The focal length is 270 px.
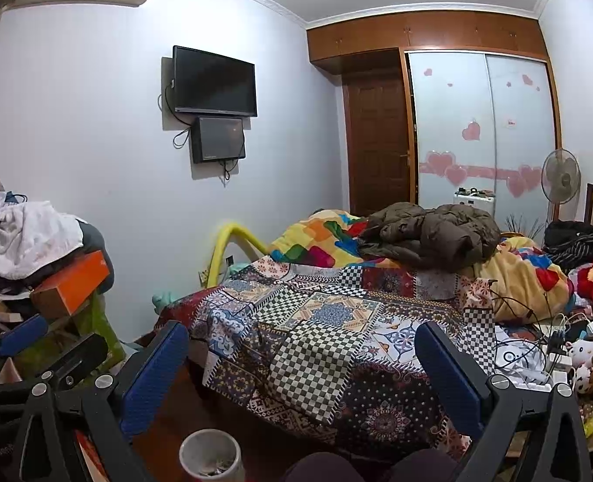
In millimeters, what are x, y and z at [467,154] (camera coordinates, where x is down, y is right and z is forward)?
(-796, 1543, 1988)

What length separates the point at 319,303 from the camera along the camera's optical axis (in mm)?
843

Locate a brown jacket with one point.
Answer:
(433, 231)

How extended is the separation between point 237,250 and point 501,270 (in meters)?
1.654

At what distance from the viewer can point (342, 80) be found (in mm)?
2950

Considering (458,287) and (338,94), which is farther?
(338,94)

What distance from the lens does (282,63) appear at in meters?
2.094

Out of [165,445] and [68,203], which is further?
[68,203]

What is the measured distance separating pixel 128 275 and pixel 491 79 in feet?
10.334

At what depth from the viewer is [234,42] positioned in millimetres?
1583

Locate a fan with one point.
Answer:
(561, 176)

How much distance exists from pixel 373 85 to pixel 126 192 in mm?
2899

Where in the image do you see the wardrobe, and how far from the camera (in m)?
(481, 121), 1.821 m

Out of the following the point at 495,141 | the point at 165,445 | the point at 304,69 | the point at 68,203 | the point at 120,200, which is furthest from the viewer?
the point at 304,69

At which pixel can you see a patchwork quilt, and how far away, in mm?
[329,335], 673 mm

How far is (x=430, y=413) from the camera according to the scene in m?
0.430

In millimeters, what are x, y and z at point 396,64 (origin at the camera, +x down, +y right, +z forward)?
(-1974, 1105, 2375)

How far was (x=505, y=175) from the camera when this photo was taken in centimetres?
183.9

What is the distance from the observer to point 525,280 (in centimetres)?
69.1

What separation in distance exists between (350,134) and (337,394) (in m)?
3.146

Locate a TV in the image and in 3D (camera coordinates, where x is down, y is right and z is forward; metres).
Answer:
(214, 81), at (-1.006, -0.513, 1.424)

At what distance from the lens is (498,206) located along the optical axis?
195.0 cm
